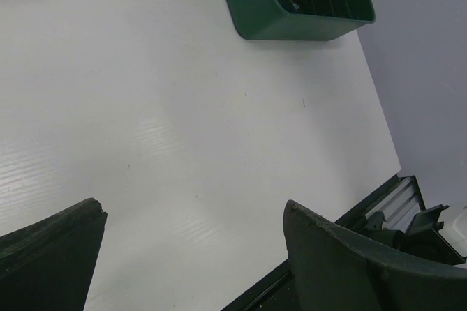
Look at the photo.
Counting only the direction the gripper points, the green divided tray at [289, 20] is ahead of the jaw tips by 13.4 inches.
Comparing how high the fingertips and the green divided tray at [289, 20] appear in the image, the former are lower.
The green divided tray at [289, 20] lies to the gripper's right.
